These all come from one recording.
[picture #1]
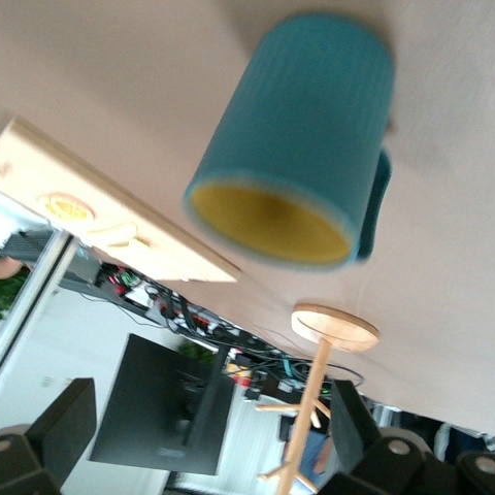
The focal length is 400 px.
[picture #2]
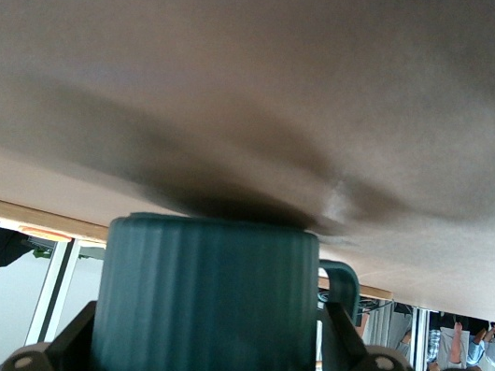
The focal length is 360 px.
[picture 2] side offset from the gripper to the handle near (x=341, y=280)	Right: 6 cm
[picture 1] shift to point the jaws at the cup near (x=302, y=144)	Right: 4 cm, up: 10 cm
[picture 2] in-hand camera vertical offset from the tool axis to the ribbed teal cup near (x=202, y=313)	Up: 3 cm
